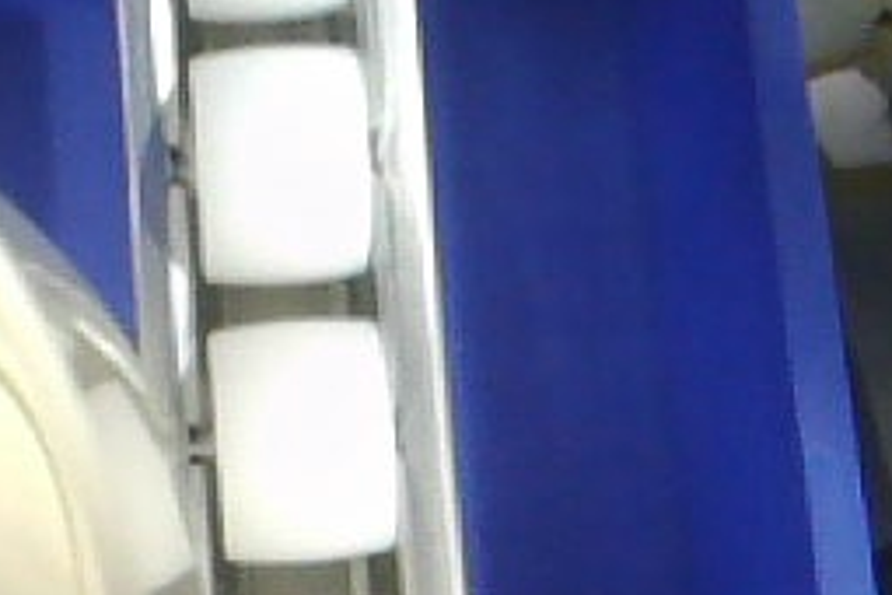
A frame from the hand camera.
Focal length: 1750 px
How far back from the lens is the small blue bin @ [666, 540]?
709 millimetres
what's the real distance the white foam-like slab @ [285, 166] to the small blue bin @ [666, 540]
539 millimetres
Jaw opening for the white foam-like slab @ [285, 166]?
21 millimetres
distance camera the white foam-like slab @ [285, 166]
215 millimetres
